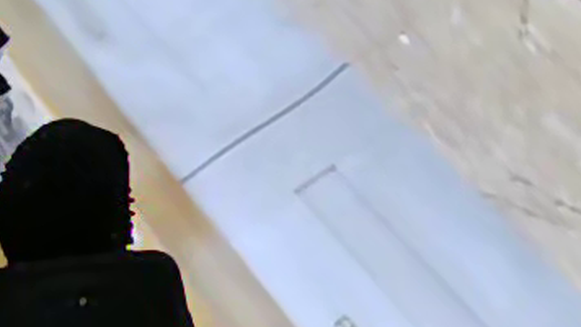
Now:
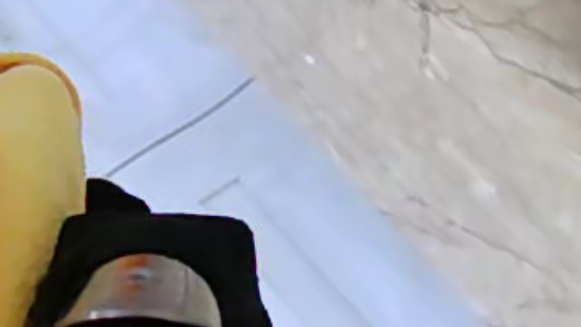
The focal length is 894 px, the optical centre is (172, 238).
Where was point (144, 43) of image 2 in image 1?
[235, 33]
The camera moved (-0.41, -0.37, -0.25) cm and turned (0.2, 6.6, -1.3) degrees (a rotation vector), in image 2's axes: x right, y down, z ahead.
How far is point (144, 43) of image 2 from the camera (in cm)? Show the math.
In image 1: (235, 33)
Lens distortion: small
Corrected for the turn = (235, 33) rotated by (-0.2, -6.6, 1.3) degrees = (136, 37)
Parallax in x = 136 - 144 = -8 px, too small to triangulate
Depth by eye ≈ 58.4 cm
